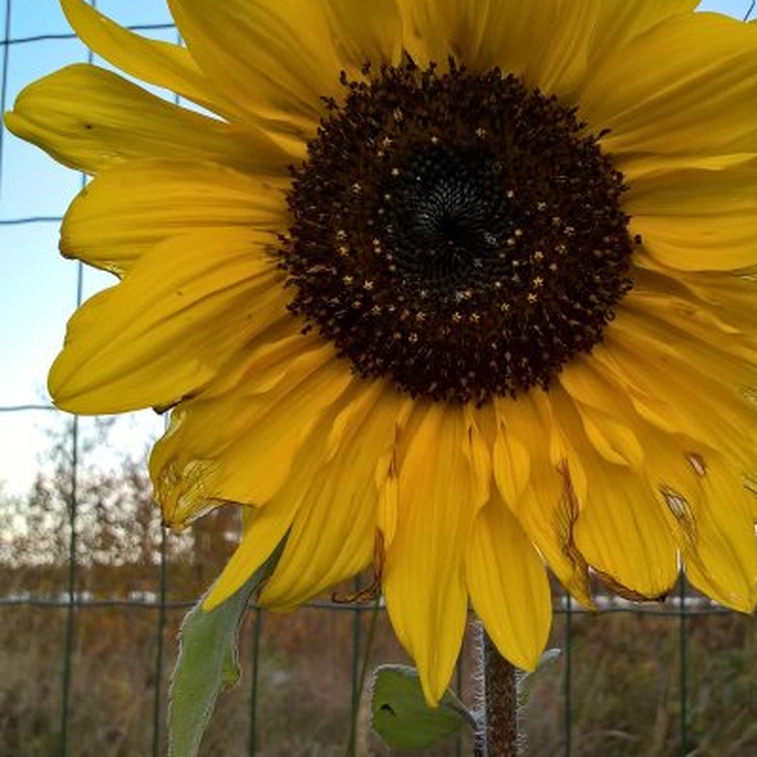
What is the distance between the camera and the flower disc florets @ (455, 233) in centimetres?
45.4 centimeters
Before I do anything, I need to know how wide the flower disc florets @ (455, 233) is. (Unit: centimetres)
8.2 centimeters
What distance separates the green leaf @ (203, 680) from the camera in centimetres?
41.1 centimeters
